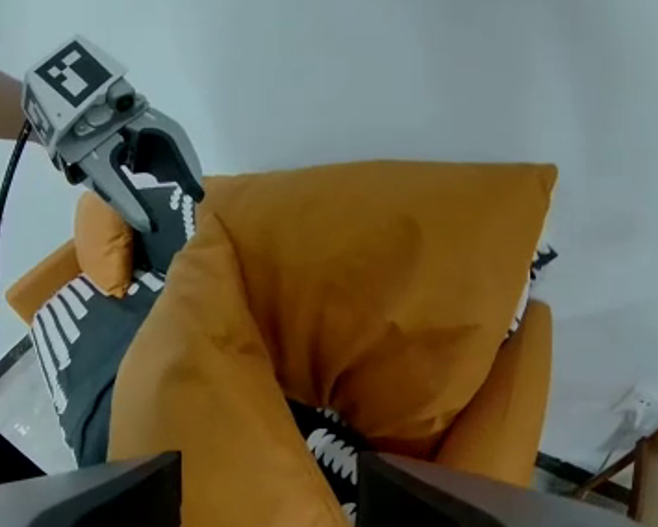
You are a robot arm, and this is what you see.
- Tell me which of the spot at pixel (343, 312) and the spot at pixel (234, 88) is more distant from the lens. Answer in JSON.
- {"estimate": "spot at pixel (234, 88)"}
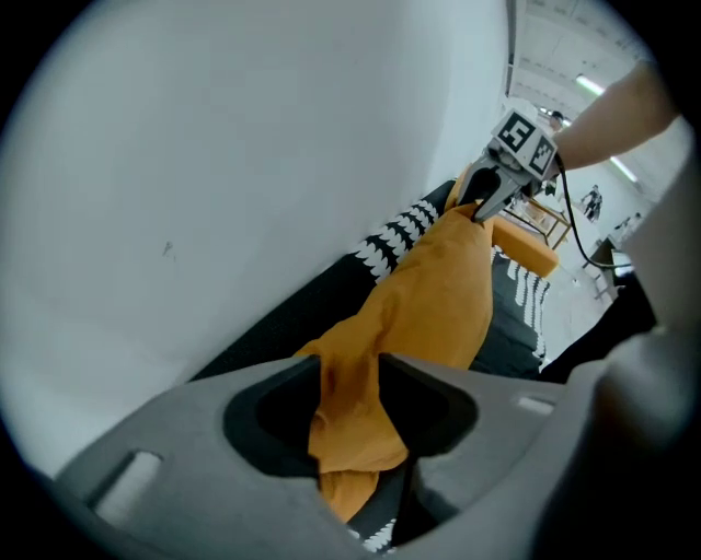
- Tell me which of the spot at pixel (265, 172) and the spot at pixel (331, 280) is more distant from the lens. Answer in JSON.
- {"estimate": "spot at pixel (331, 280)"}
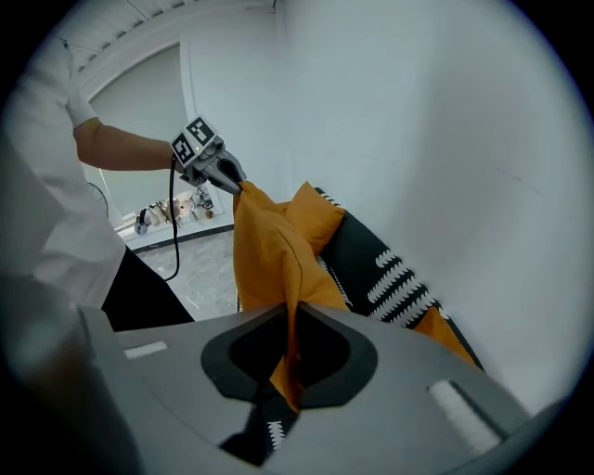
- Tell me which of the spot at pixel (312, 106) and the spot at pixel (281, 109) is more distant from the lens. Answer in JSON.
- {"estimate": "spot at pixel (281, 109)"}
